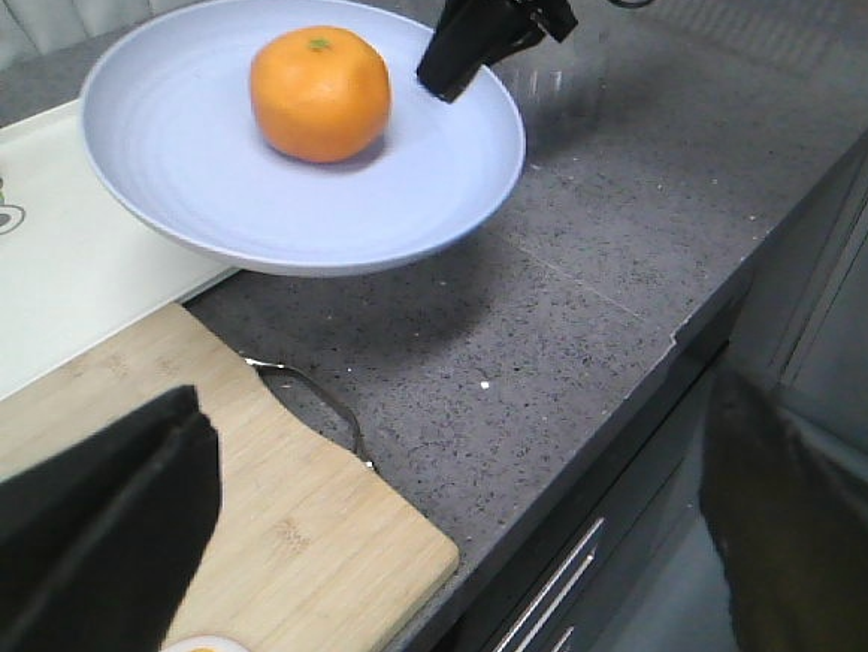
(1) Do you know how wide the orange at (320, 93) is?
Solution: Roughly 0.071 m
